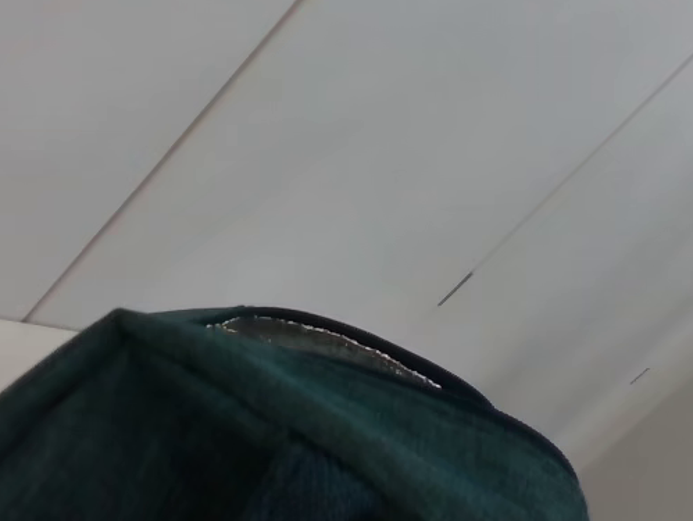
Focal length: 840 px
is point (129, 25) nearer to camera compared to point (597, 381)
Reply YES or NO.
YES

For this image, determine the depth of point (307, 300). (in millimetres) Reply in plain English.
The depth is 627 mm.

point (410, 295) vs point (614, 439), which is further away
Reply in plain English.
Point (614, 439) is further.

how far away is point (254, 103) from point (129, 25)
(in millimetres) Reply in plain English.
The distance is about 91 mm.

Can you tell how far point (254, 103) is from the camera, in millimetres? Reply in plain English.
About 449 mm from the camera.

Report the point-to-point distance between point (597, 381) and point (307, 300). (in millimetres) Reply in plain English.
The distance is about 716 mm.

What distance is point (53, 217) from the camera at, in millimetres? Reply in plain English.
Its depth is about 433 mm.

